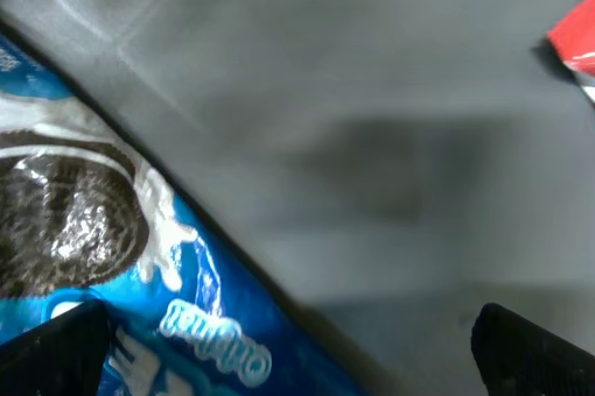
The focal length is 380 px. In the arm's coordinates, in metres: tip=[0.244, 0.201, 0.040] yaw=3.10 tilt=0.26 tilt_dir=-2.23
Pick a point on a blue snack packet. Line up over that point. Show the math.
Blue snack packet: pixel (55, 226)
Going straight down, the gripper lands at: (277, 300)
Gap right in the image ≈ -0.056 m
Gap up in the image ≈ 0.024 m
Image right, in the arm's axes = (cos(yaw), sin(yaw)) = (cos(3.10), sin(3.10)) = (-0.999, 0.042)
Image up, in the arm's axes = (-sin(yaw), cos(yaw)) = (-0.042, -0.999)
Move = gap right × image right + gap up × image up = -0.056 × (-0.999, 0.042) + 0.024 × (-0.042, -0.999) = (0.055, -0.026) m
Goal = tip + move = (0.244, 0.201) + (0.055, -0.026) = (0.299, 0.175) m
Length of the move = √(0.055² + (-0.026)²) = 0.061 m
Lined up before the move (within 0.02 m)? 0.061 ≥ 0.02, so no
